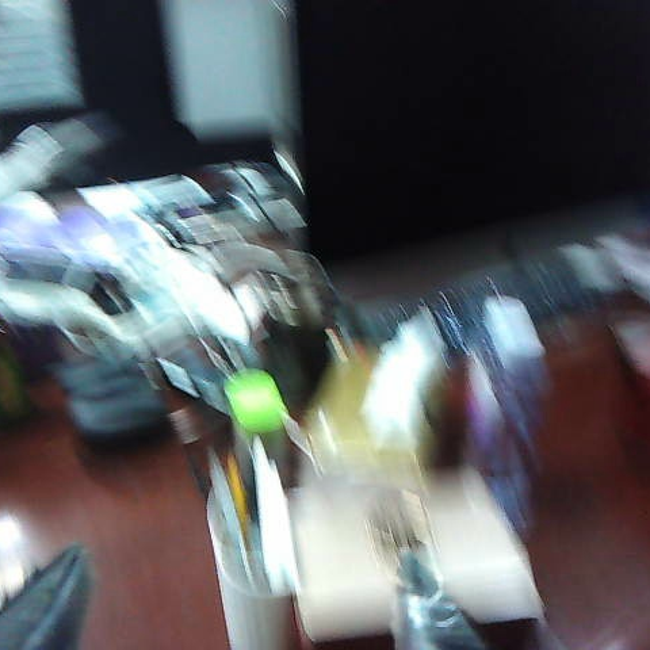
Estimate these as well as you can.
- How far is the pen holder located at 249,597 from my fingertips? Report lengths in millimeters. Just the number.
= 337
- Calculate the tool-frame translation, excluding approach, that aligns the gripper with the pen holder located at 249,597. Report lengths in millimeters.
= left 26, down 280
